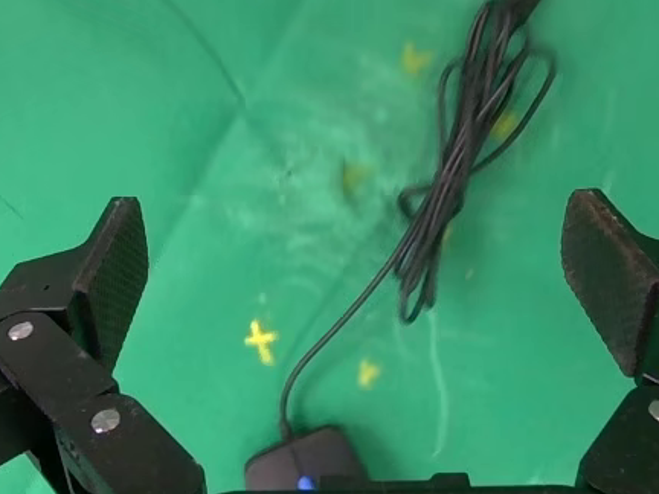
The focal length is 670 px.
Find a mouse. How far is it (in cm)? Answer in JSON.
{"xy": [313, 459], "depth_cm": 32.5}
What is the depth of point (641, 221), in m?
0.35
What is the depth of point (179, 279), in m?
0.30
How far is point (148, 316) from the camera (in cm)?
29.8
